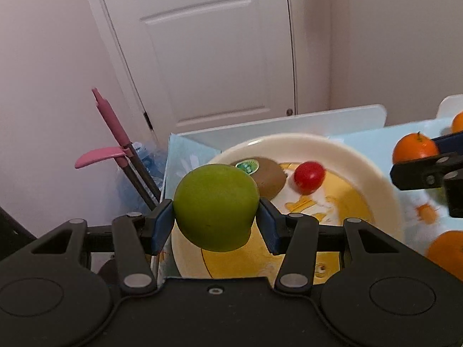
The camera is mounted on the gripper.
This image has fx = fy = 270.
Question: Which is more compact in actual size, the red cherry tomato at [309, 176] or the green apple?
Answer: red cherry tomato

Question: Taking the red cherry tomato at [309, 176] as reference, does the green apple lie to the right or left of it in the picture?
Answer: left

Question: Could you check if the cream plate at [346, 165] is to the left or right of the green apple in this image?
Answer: right

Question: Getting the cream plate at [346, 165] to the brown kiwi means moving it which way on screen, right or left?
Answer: left

